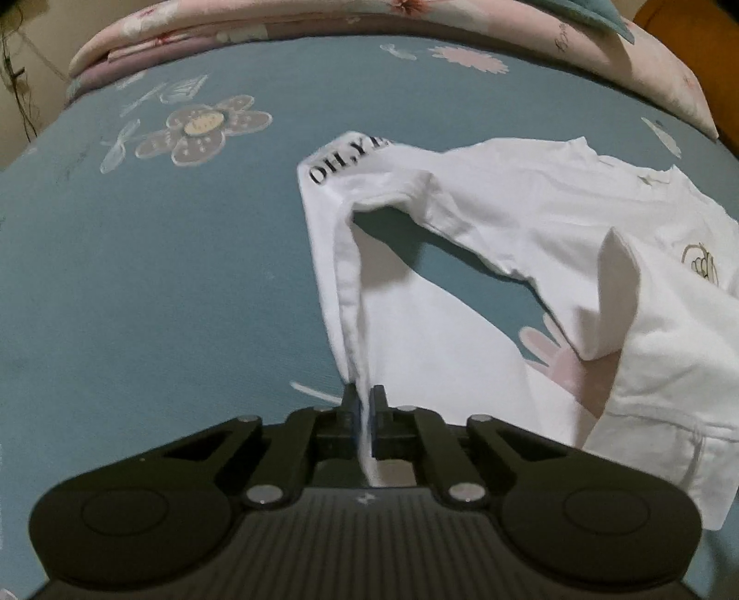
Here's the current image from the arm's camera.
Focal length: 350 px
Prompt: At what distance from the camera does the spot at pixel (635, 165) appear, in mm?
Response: approximately 317 mm

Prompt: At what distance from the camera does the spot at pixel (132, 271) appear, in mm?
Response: approximately 220 mm

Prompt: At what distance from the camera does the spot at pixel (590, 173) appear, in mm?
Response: approximately 284 mm

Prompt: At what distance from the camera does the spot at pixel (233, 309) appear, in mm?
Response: approximately 201 mm

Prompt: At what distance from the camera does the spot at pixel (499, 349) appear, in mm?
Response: approximately 182 mm

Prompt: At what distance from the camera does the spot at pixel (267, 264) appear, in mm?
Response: approximately 220 mm

